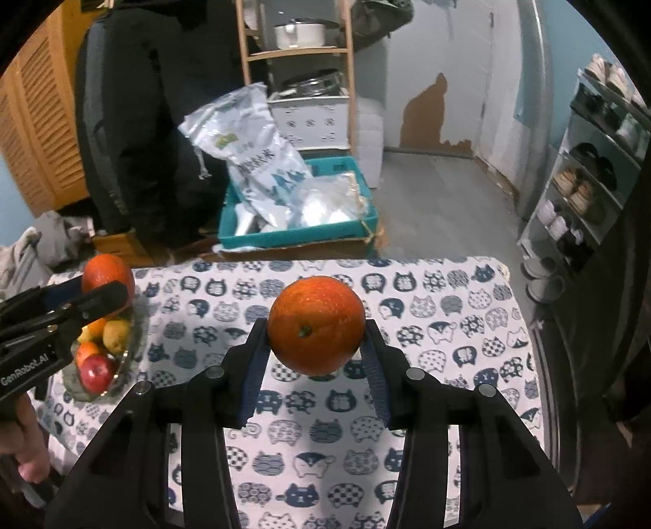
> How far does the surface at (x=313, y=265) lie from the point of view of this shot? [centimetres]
I'd estimate 40.8 centimetres.
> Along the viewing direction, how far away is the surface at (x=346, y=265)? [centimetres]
I'd say 40.4 centimetres.
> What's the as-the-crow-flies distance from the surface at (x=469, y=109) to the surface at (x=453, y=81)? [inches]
About 9.2 inches, straight-line.
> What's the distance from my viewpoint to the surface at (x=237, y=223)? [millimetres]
Roughly 598 millimetres.
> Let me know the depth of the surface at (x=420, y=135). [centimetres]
Close to 139.1 centimetres.
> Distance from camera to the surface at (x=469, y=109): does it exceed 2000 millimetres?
No.
